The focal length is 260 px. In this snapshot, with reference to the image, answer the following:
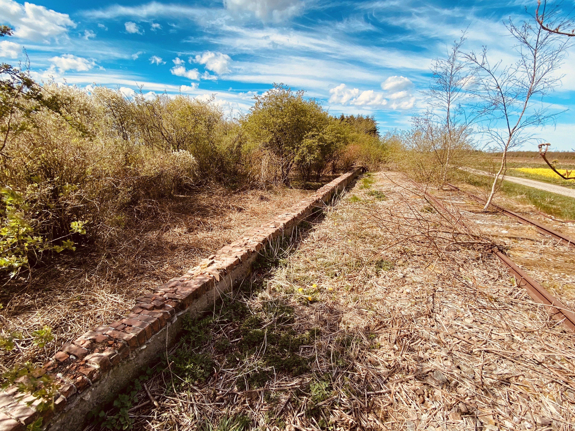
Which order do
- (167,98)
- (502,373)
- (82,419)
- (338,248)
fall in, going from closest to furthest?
1. (82,419)
2. (502,373)
3. (338,248)
4. (167,98)

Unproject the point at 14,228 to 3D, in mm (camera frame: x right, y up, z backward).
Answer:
(-2185, -107, -2099)

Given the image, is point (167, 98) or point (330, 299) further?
point (167, 98)

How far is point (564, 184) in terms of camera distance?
1409 cm

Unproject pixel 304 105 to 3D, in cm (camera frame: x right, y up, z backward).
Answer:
(65, 426, -1019)

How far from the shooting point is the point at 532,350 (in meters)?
2.49

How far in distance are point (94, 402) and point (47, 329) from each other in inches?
29.3

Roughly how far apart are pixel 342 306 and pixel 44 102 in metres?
3.50

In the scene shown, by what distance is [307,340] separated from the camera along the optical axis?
2.65 m

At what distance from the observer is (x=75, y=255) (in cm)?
374

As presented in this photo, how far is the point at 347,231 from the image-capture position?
210 inches

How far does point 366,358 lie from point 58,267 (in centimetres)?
393

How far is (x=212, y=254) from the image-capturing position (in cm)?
368

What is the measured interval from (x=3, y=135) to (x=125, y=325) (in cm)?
270

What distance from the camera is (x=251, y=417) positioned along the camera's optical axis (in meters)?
1.97

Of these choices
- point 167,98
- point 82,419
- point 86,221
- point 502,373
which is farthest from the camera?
point 167,98

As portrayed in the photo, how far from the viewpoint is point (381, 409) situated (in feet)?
6.66

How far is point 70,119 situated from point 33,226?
1.79m

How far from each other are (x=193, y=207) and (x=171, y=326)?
442cm

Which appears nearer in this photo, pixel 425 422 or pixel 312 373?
pixel 425 422

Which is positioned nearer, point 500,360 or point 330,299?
point 500,360

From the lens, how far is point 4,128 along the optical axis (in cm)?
207

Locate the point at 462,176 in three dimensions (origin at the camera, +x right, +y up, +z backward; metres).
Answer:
(8.22, 1.82, -12.19)
